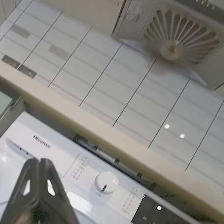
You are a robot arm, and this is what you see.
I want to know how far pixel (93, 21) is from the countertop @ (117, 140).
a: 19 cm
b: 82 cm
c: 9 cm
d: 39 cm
b
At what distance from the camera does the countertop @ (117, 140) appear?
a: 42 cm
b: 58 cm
b
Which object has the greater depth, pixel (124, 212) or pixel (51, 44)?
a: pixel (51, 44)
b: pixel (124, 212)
a
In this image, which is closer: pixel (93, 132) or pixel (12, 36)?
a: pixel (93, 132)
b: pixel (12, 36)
a
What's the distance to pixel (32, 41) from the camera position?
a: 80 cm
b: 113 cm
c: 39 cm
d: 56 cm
b
